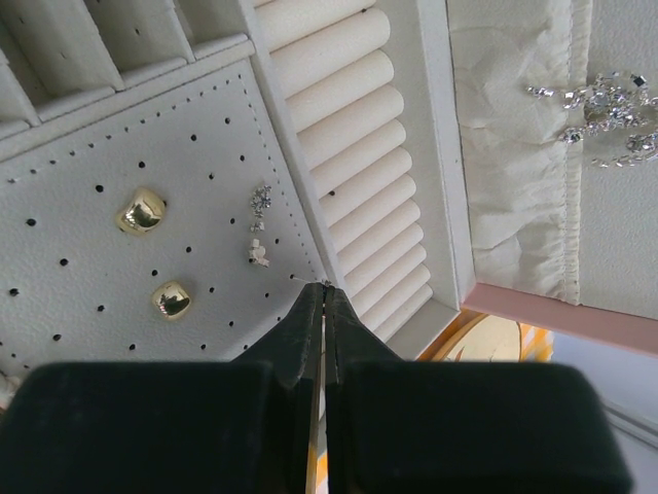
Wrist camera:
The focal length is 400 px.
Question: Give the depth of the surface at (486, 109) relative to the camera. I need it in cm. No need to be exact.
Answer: 17

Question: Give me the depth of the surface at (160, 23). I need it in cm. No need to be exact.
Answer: 10

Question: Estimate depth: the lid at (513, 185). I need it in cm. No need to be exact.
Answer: 18

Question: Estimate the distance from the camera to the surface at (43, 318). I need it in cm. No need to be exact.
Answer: 10

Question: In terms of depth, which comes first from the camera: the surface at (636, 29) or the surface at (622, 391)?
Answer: surface at (636, 29)

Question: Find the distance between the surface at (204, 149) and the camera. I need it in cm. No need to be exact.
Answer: 12

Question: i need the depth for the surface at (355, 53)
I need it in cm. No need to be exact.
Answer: 15

